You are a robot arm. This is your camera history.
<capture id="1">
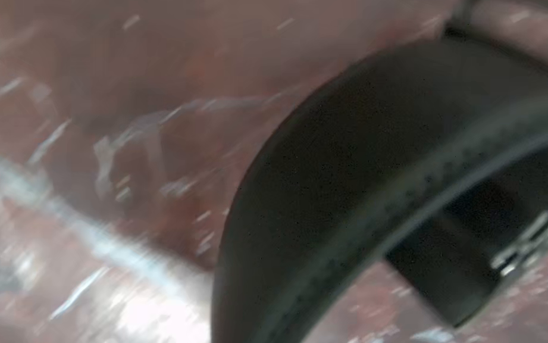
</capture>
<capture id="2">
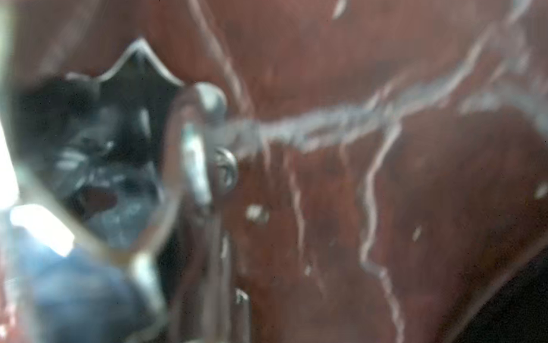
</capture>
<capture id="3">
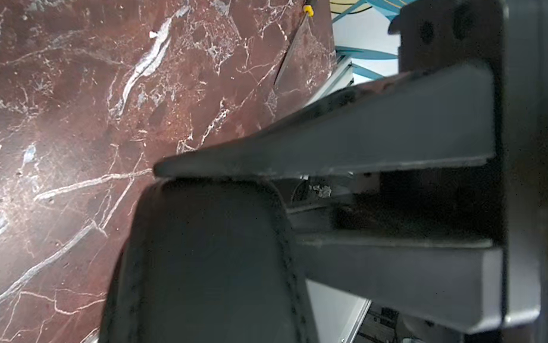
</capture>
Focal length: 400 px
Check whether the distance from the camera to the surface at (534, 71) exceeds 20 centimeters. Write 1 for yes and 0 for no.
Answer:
0
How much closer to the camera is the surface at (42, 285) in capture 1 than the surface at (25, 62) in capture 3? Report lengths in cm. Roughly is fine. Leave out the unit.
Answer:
15
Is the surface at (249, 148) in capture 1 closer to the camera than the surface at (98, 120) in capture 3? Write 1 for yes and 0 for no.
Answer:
1
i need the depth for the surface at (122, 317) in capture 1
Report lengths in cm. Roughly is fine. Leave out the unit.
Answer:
12
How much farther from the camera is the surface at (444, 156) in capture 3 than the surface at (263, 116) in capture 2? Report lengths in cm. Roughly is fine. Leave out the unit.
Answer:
3
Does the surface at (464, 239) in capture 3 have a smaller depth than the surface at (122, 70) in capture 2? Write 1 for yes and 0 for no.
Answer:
0
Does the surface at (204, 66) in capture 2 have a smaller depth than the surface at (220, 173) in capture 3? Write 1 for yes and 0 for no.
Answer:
1
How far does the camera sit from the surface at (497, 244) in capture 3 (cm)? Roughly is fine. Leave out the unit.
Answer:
10
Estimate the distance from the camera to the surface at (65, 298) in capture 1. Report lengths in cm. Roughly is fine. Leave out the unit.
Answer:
11
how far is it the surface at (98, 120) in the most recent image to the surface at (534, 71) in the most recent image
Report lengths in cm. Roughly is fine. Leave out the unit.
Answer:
31
